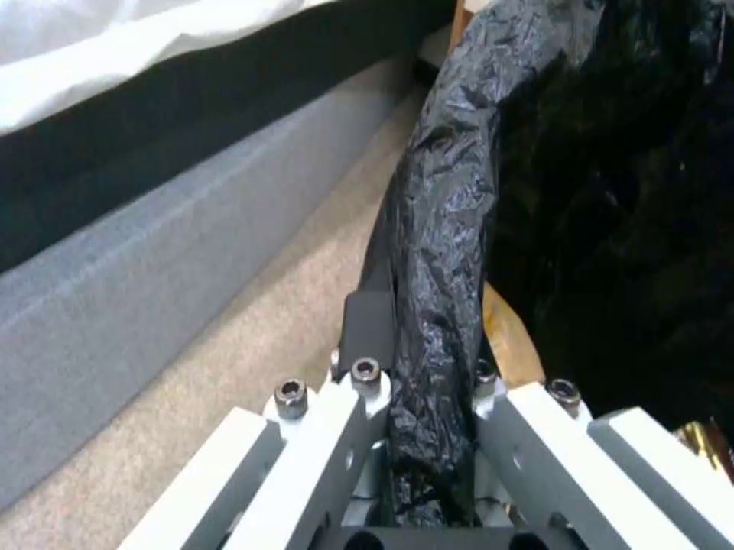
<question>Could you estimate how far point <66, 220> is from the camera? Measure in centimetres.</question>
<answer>36.0 cm.</answer>
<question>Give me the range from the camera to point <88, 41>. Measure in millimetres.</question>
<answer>270 mm.</answer>
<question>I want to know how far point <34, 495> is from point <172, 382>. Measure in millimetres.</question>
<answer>159 mm.</answer>
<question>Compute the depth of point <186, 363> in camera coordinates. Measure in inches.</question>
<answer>20.5 in.</answer>
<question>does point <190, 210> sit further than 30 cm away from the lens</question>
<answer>Yes.</answer>
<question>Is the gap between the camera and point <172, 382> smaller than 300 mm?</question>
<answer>No.</answer>
